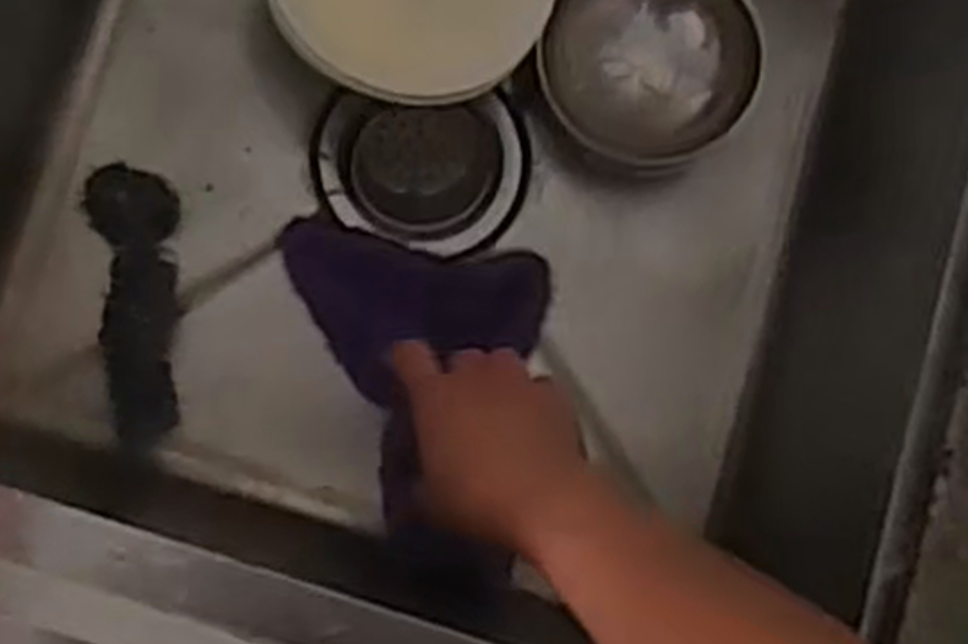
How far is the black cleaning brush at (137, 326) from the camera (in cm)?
70.4
